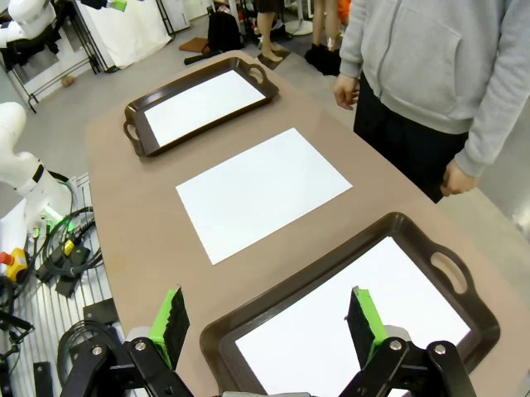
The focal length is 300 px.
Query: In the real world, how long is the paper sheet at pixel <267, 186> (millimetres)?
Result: Roughly 291 mm.
